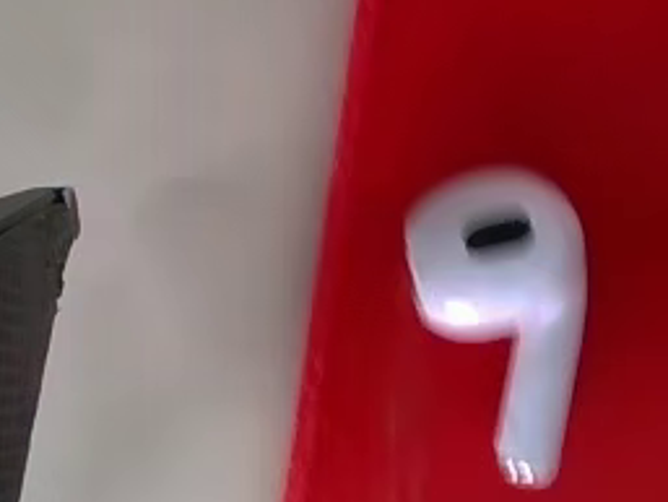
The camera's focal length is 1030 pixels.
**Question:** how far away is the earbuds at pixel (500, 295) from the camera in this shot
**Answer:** Roughly 103 mm

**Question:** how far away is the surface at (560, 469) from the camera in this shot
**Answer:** Roughly 114 mm

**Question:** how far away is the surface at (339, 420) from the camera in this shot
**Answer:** Roughly 115 mm

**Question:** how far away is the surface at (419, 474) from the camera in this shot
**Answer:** Roughly 116 mm

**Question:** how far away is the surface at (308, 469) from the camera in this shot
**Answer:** Roughly 115 mm

